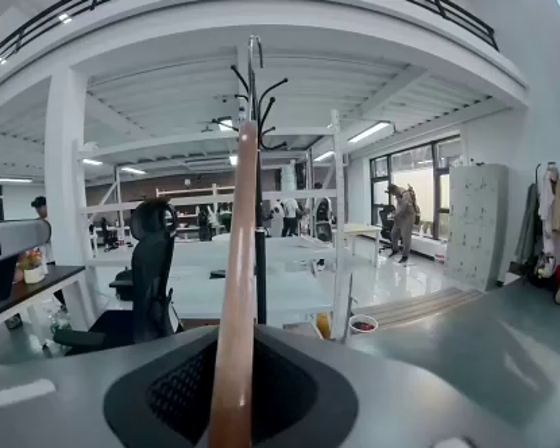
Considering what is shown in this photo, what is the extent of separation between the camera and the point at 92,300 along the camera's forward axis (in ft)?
3.902

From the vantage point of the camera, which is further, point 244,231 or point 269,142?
point 269,142

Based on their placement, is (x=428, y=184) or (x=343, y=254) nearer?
(x=343, y=254)

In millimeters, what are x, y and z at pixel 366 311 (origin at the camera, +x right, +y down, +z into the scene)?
(1030, 1001, 2249)

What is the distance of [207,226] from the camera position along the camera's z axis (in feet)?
14.119

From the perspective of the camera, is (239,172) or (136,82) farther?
(136,82)

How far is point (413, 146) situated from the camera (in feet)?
13.880

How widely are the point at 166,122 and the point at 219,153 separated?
2.039 m

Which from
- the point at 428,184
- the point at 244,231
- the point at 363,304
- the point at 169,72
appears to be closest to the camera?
the point at 244,231

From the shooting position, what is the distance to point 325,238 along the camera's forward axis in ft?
11.942

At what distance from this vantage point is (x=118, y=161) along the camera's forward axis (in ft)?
4.671

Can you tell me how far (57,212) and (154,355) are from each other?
181.8 centimetres

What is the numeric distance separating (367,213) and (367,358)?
5.777m

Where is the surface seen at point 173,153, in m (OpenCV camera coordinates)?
(-0.889, -0.614, 1.529)

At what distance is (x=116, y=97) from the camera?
6.052ft

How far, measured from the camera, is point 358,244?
5.152 metres

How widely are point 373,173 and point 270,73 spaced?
4.194 metres

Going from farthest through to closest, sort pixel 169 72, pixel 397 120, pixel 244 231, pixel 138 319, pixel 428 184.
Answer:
pixel 428 184 > pixel 397 120 > pixel 169 72 > pixel 138 319 > pixel 244 231

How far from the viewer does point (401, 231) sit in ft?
13.398

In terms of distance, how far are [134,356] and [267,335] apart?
58 mm

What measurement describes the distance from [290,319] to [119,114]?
11.573ft

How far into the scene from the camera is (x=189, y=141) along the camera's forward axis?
1189mm

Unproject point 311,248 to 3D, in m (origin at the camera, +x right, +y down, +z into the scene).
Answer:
(0.227, 0.180, 1.486)
